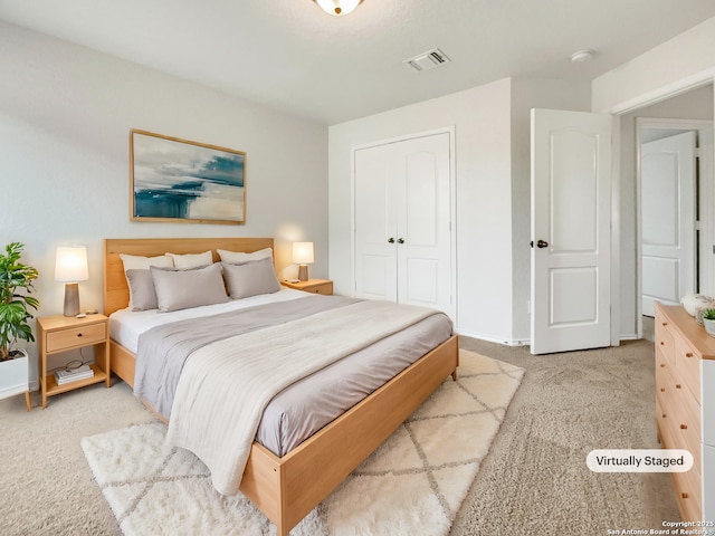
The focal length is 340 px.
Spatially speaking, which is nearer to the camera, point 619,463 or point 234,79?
point 619,463

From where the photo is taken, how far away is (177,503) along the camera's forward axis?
1.43 meters

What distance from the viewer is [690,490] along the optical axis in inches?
48.2

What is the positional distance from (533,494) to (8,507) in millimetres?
2221

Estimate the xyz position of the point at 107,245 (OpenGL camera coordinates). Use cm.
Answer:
(-203, 19, -277)

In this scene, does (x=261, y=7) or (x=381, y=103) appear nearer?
(x=261, y=7)

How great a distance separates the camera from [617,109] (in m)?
3.11

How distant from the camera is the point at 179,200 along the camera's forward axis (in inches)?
127

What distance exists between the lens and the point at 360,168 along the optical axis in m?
4.50

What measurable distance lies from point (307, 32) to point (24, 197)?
7.65ft

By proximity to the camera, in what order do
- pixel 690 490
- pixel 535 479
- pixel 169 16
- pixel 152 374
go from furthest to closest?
pixel 169 16, pixel 152 374, pixel 535 479, pixel 690 490

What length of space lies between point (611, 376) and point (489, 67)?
2.80 m

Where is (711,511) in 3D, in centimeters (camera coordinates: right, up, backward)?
(114, -79, -110)

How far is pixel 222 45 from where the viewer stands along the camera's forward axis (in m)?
2.65

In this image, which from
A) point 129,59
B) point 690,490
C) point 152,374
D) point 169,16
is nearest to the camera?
point 690,490

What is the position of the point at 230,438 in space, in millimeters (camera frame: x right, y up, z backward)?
(-492, -661, -1321)

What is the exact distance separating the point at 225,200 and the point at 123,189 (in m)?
0.91

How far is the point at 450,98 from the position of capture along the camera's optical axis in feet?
12.1

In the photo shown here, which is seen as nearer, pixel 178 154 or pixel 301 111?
pixel 178 154

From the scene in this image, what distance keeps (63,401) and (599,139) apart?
4.82 metres

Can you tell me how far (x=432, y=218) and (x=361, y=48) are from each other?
1.88 metres

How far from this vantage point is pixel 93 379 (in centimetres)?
246

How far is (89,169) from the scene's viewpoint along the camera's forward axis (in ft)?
8.86
